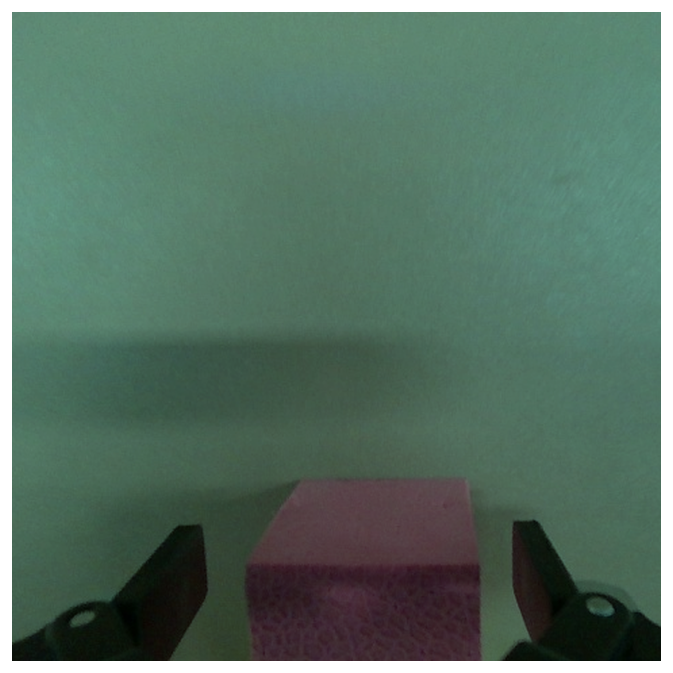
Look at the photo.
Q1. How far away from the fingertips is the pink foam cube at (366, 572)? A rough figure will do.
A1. 38 mm.

